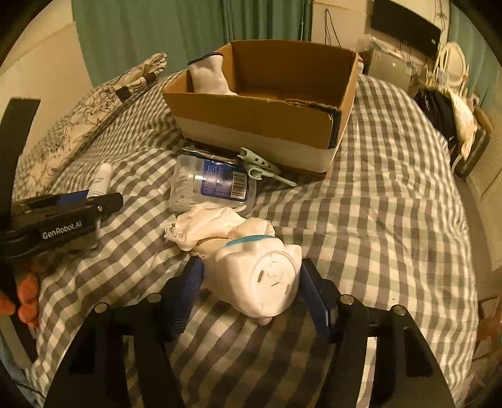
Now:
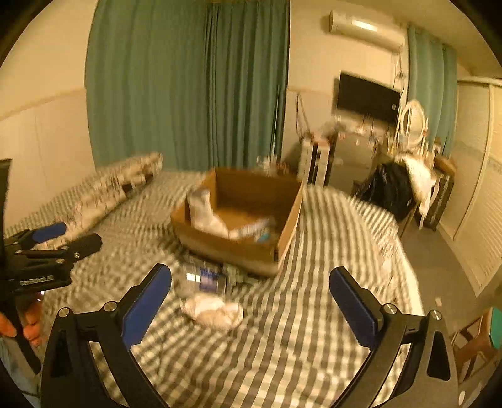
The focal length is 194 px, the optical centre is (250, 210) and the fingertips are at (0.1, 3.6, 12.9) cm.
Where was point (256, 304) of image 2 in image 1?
[298, 221]
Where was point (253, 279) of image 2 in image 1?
[289, 180]
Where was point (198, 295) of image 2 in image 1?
[198, 205]
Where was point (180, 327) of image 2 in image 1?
[165, 266]
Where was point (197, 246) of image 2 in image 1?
[202, 131]
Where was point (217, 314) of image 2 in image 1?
[229, 240]
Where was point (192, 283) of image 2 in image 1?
[189, 185]
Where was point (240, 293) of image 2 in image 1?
[268, 202]
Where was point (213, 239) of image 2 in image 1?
[228, 105]
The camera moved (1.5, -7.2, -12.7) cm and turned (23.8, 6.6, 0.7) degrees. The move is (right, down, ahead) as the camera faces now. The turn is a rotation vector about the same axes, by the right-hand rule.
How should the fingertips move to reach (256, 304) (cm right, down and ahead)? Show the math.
Same point in image 1: (298, 221)
Lens distortion: small
Without the rotation = (298, 221) rotated by (-23.8, -6.6, -0.7) degrees = (279, 307)
Shift in x = 279 - 256 = 23 px
Pixels from centre = 279 - 250 = 29 px
Depth = (focal length × move right - pixels from centre × move ahead) / shift = (194 × 1.5 - 29 × (-12.7)) / 23 = (291 - (-368.3)) / 23 = 659.3 / 23 = 28.7 cm
Right of the camera ≈ 1.0 cm
Down from the camera ≈ 15.2 cm
From the fingertips = (right, down, depth) - fingertips = (1.0, 15.2, 28.7) - (0.1, 3.6, 12.9) = (0.9, 11.6, 15.8) cm
Between the fingers? no
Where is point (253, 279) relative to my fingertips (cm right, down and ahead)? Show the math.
Same point in image 1: (289, 180)
Lens distortion: too large to triangulate
Depth ≈ 35.6 cm
Right of the camera ≈ 0.5 cm
Down from the camera ≈ 13.2 cm
From the fingertips = (right, down, depth) - fingertips = (0.5, 13.2, 35.6) - (0.1, 3.6, 12.9) = (0.4, 9.6, 22.7) cm
Between the fingers? no
